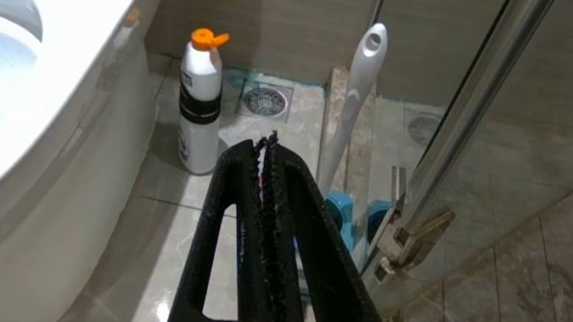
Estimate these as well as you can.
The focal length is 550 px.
Operator: How much extra distance from the camera does the orange cap at <204, 40> have compared with the brush handle at <362, 84> in meters? Format: JSON
Robot: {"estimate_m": 0.216}
Operator: What is the distance between the camera and the spot at <453, 163> in meters? Format: JSON
Robot: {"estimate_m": 0.431}
Operator: Please tell me the depth of the spot at <25, 213> as seen from the camera. (in meters) Format: JSON
Robot: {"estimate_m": 0.497}
Operator: For this photo, is the spot at <227, 113> or the spot at <154, 185> closer to the camera? Format: JSON
Robot: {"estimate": "spot at <154, 185>"}
Operator: Is the spot at <410, 85> located more distant from the camera compared to the spot at <480, 98>? Format: JSON
Robot: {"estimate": true}
